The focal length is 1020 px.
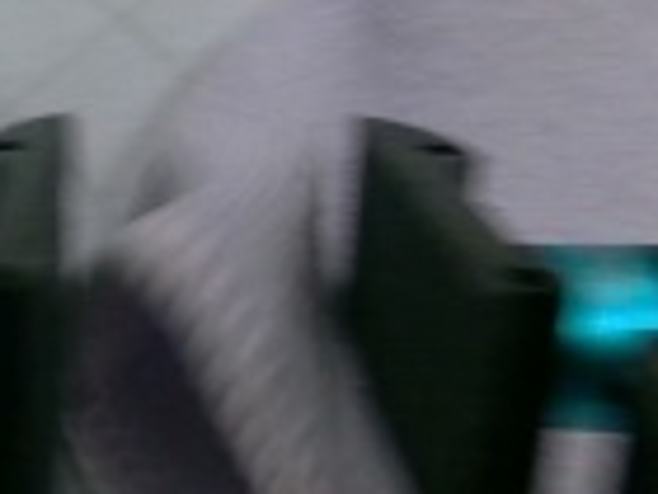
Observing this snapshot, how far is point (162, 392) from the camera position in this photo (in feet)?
0.291

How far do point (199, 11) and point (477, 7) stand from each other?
33 millimetres

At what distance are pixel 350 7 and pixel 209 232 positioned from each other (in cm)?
4.2

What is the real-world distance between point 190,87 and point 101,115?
1.2cm

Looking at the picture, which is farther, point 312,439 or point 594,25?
point 594,25

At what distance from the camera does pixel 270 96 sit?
0.349ft

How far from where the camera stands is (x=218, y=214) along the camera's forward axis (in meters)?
0.092

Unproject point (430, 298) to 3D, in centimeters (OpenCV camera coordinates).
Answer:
(0.7, 0.4, 8.4)

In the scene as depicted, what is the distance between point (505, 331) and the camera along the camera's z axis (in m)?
0.076

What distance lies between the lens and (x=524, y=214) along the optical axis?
11.1 cm

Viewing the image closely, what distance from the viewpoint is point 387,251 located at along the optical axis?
0.091m

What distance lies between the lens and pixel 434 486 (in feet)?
0.278

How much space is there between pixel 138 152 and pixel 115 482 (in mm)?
39

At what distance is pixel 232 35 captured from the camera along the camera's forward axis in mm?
120

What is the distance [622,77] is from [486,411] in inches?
2.43

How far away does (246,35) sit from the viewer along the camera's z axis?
117 mm

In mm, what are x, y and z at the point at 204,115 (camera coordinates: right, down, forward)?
(-13, -13, 103)

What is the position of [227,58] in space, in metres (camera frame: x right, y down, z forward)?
(-0.012, -0.022, 0.116)

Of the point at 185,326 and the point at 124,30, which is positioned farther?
the point at 124,30
